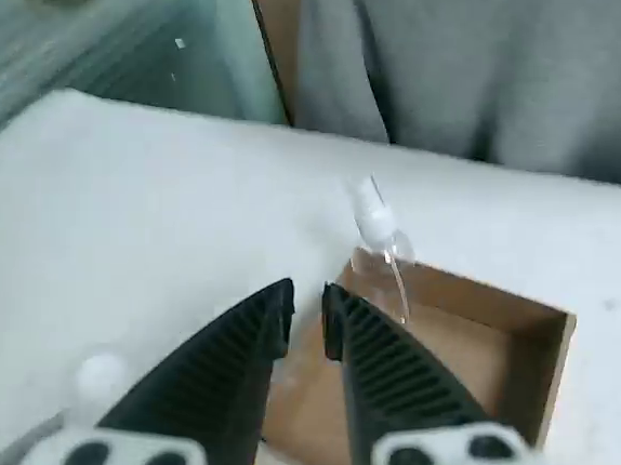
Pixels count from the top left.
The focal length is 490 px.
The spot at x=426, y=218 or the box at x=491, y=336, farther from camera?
The spot at x=426, y=218
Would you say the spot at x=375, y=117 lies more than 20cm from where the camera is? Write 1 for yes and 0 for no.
1
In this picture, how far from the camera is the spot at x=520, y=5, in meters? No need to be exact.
0.39m
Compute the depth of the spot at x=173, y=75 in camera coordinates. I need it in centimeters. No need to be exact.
108cm
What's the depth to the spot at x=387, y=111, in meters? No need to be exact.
0.54m
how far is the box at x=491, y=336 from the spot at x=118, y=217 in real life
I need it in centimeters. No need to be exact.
39cm
